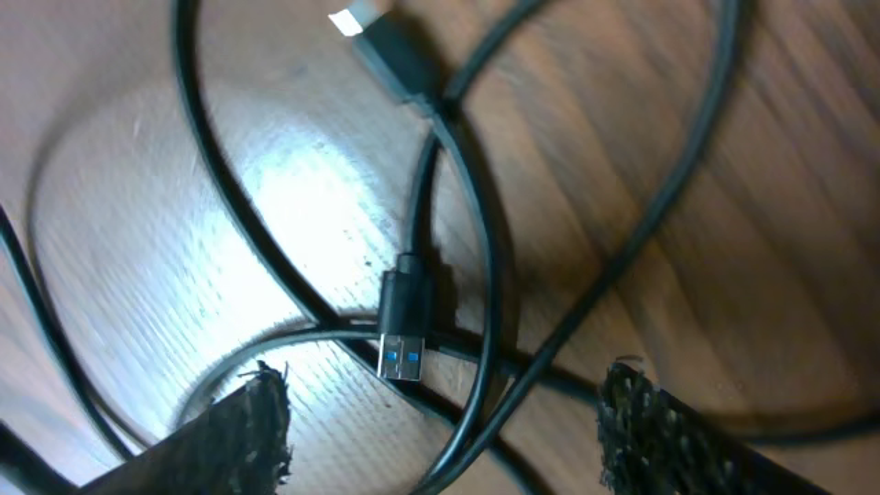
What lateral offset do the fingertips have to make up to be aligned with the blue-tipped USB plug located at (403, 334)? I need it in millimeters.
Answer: Left by 9 mm.
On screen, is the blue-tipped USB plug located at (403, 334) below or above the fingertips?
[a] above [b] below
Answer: a
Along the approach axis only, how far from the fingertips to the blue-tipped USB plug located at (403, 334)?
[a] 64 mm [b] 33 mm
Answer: b
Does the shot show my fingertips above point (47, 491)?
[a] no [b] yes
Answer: b
